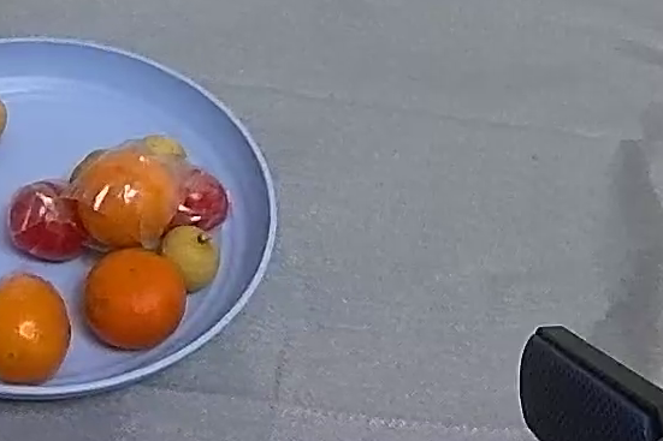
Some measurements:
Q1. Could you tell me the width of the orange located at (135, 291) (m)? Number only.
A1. 0.038

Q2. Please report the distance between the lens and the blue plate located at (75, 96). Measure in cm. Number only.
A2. 42.5

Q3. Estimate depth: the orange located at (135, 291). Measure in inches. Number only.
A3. 12.7

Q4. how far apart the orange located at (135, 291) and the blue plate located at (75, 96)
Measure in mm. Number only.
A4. 132

